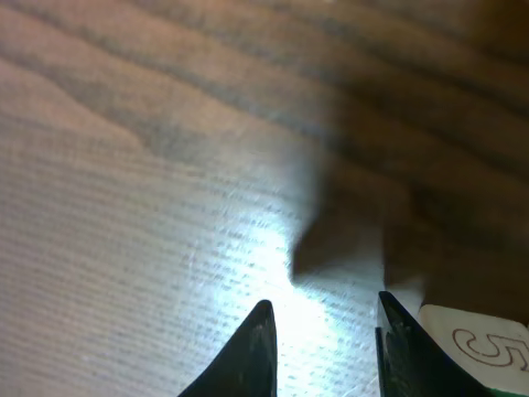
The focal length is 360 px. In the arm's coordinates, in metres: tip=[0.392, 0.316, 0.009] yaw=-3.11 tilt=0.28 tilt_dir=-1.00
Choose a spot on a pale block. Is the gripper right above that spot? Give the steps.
Pale block: at (487, 342)
Spot straight below the gripper: (323, 300)
Offset right in the picture ≈ 0.044 m
Offset up in the picture ≈ -0.001 m
Picture right, in the arm's axes = (cos(yaw), sin(yaw)) = (cos(-3.11), sin(-3.11)) = (-1.000, -0.032)
Picture up, in the arm's axes = (-sin(yaw), cos(yaw)) = (0.032, -1.000)
Move = offset right × picture right + offset up × picture up = 0.044 × (-1.000, -0.032) + (-0.001) × (0.032, -1.000) = (-0.044, 0.000) m
Target = tip + move = (0.392, 0.316) + (-0.044, 0.000) = (0.348, 0.316) m
Distance to move = √((-0.044)² + 0.000²) = 0.044 m
Lined up (within 0.02 m)? 0.044 ≥ 0.02, so no
